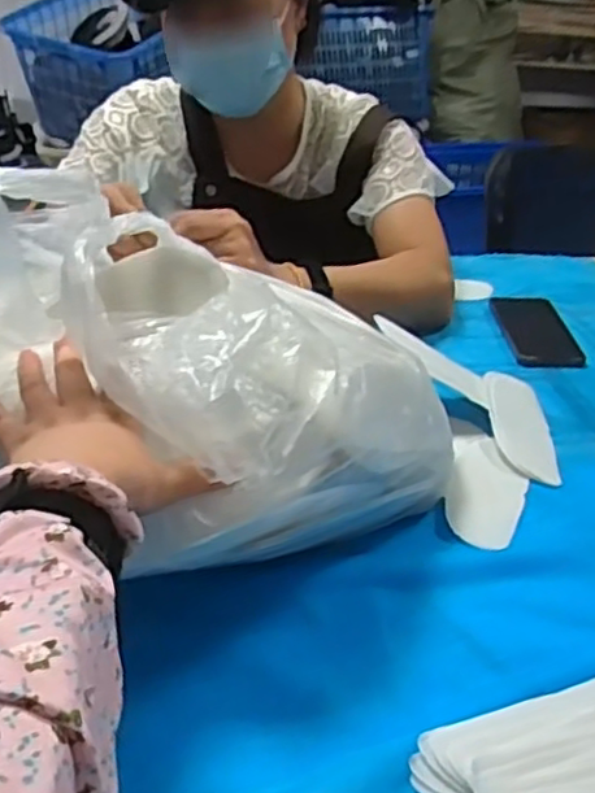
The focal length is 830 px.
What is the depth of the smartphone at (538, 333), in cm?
97.7
